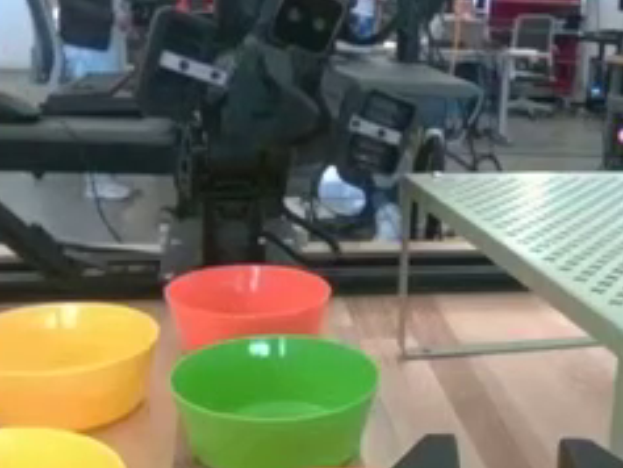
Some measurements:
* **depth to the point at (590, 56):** 180.8 inches
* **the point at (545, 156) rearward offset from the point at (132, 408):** 132.5 inches
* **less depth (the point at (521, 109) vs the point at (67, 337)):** The point at (67, 337)
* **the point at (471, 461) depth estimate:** 18.8 inches
